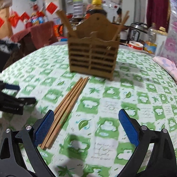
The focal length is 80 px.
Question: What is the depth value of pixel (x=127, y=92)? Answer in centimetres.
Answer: About 20.8cm.

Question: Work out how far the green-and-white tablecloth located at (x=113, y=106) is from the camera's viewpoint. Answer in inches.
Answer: 7.0in.

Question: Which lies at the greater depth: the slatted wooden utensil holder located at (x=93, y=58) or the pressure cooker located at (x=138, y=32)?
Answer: The pressure cooker, by depth.

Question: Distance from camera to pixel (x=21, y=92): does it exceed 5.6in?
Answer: yes

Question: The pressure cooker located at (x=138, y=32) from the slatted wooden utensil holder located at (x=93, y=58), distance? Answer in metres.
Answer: ~0.742m

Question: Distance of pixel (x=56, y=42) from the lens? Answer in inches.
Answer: Roughly 29.5in from the viewpoint.

